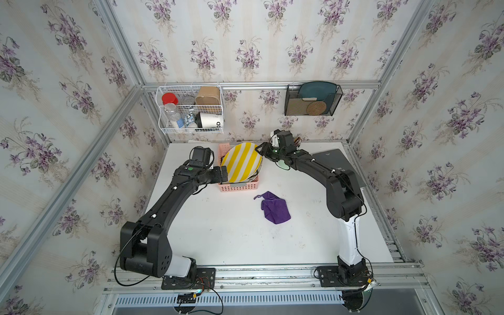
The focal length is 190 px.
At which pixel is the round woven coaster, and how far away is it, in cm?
(314, 108), 99.1 cm
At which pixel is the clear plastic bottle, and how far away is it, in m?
(172, 114), 0.876 m
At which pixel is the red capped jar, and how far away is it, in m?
(167, 98), 0.933 m
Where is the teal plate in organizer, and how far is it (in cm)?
(310, 91), 93.9 cm
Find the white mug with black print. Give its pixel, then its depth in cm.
(203, 119), 95.0 cm
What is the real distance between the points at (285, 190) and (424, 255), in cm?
60.7
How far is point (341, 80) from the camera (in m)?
0.973
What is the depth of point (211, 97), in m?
0.898
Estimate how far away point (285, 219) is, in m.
0.890
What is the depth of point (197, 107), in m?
0.945
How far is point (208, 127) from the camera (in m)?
0.963
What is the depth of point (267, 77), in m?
0.965
